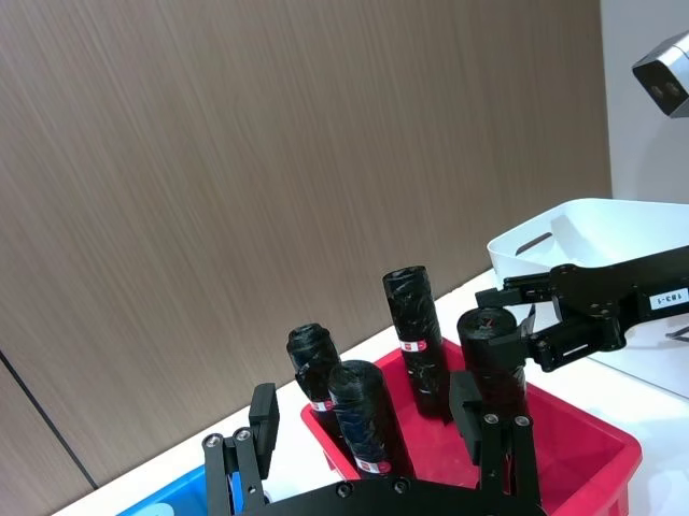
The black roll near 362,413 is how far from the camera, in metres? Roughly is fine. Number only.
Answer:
0.29
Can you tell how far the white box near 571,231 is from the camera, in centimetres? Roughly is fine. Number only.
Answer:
62
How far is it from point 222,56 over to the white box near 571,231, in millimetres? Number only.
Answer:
530
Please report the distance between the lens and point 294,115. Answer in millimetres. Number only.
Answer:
541
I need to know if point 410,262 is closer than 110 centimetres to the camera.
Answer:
Yes
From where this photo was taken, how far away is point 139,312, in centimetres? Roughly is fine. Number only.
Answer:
50
